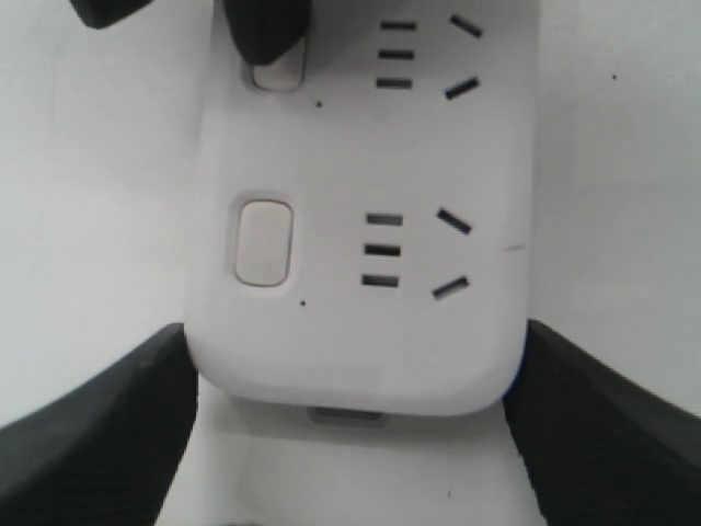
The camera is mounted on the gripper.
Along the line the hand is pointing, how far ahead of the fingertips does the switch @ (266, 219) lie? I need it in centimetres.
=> About 0.7 centimetres.
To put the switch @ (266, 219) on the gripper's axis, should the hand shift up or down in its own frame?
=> Up.
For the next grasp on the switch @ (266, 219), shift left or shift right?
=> Left.
